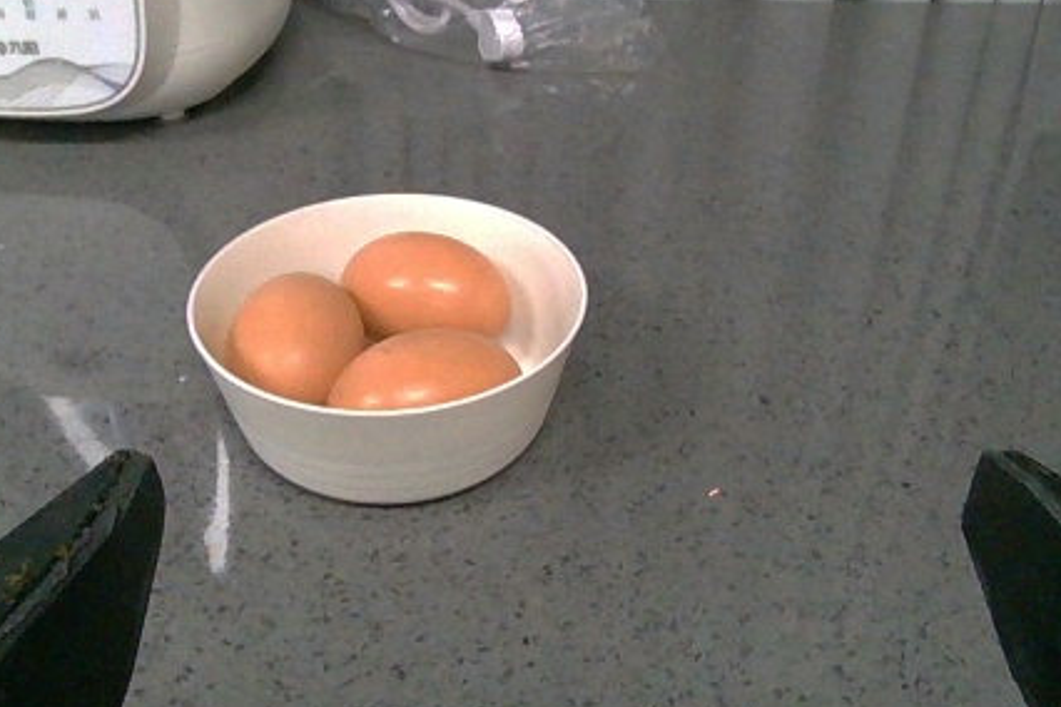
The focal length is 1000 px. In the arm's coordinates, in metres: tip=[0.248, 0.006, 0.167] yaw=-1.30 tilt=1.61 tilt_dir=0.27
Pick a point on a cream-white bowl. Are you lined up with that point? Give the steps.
Cream-white bowl: pixel (389, 431)
Where the gripper would land, going straight down: below the image
Error right in the image: about -0.030 m
Error up in the image: about 0.127 m
Image right, in the arm's axes = (cos(yaw), sin(yaw)) = (cos(-1.30), sin(-1.30)) = (0.267, -0.964)
Image up, in the arm's axes = (-sin(yaw), cos(yaw)) = (0.964, 0.267)
Move = error right * image right + error up * image up = -0.030 * (0.267, -0.964) + 0.127 * (0.964, 0.267) = (0.114, 0.063) m
Goal = tip + move = (0.248, 0.006) + (0.114, 0.063) = (0.362, 0.069) m
Distance to move = sqrt(0.114^2 + 0.063^2) = 0.130 m
Lined up (within 0.02 m)? 0.130 >= 0.02, so no
